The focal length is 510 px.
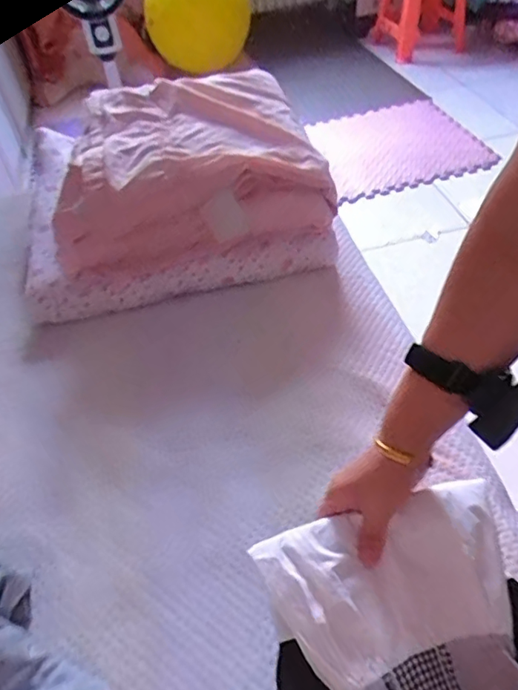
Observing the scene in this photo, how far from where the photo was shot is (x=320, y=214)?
87.4cm

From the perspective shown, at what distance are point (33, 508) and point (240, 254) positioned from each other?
0.50 meters

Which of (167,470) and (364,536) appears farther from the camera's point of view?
(167,470)

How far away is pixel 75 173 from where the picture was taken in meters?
0.83

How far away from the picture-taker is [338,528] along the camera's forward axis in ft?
1.64

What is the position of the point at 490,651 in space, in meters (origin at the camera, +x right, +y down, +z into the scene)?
(0.202, 0.267, 0.448)

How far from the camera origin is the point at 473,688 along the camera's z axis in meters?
0.44

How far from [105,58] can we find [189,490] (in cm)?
143.1

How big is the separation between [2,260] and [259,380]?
57.0cm

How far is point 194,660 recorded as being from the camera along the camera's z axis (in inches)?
21.40

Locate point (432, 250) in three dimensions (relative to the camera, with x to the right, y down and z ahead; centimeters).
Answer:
(58.0, -31.7, 172.0)

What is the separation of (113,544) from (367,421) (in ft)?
1.20

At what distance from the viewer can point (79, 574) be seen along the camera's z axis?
61.4cm

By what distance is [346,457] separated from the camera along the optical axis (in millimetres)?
685

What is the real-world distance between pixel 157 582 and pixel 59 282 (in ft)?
1.71

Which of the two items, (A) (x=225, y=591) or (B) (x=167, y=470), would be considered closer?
(A) (x=225, y=591)

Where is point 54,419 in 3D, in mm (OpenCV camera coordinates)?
(-317, 116, 797)

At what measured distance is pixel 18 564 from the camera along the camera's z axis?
625 mm

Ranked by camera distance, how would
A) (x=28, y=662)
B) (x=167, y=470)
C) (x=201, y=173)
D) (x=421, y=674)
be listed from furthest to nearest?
(x=201, y=173) → (x=167, y=470) → (x=28, y=662) → (x=421, y=674)

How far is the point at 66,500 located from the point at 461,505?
493mm

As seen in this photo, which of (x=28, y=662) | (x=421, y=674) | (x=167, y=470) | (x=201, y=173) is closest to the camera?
(x=421, y=674)

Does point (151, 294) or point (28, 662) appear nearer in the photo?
point (28, 662)

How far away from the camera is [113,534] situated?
64.1cm
